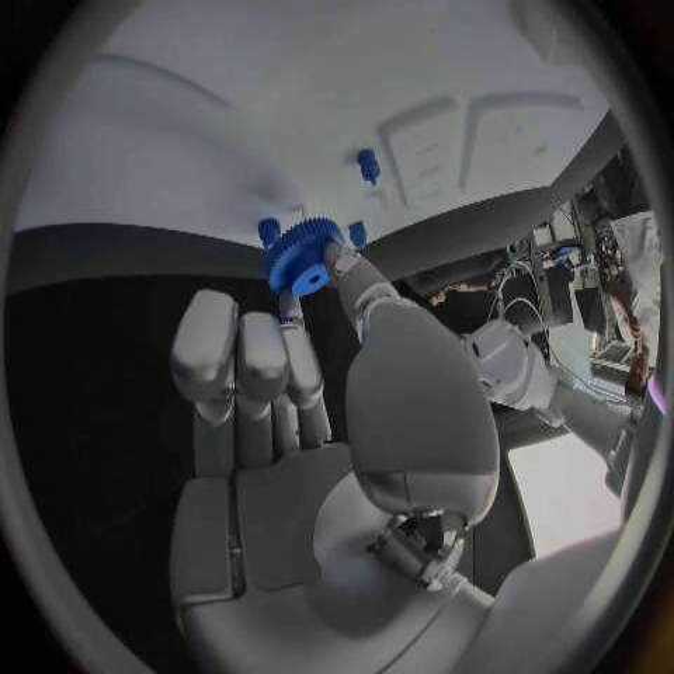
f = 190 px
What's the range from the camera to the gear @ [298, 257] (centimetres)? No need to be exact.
It's roughly 12 cm from the lens.

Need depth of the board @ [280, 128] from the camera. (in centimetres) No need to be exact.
It's 8 cm away.

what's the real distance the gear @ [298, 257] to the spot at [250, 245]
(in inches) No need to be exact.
Estimated: 4 in.

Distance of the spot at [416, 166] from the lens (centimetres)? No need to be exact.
Somewhere near 12 cm.

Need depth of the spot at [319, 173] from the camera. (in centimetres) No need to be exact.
Roughly 12 cm.

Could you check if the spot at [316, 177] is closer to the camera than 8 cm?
No

